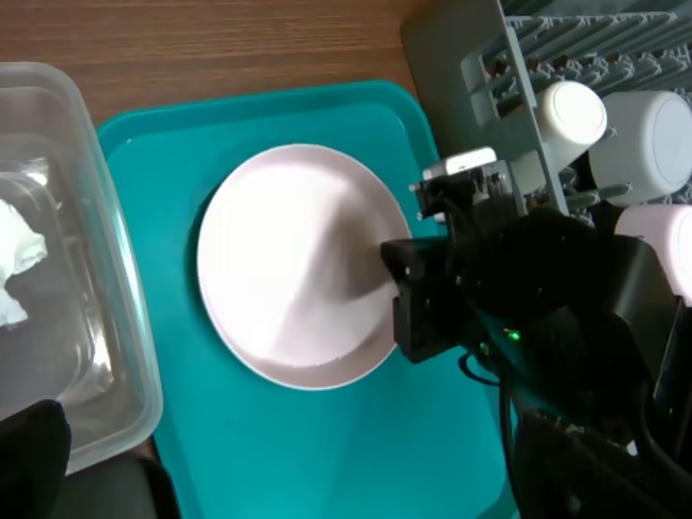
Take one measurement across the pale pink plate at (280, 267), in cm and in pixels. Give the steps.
True size: about 18.3 cm
Edges: (282, 385), (317, 144)
Size in pixels = sqrt((317 - 282)^2 + (385 - 144)^2) = 244 px
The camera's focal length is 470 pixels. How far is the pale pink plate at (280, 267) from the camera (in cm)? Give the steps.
Depth = focal length * true size / size in pixels = 470 * 18.3 / 244 = 35.2 cm
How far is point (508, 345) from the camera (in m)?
0.21
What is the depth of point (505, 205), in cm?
28.0
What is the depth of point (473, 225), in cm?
27.6
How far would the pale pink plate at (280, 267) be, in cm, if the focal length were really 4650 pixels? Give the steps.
Depth = focal length * true size / size in pixels = 4650 * 18.3 / 244 = 348.8 cm
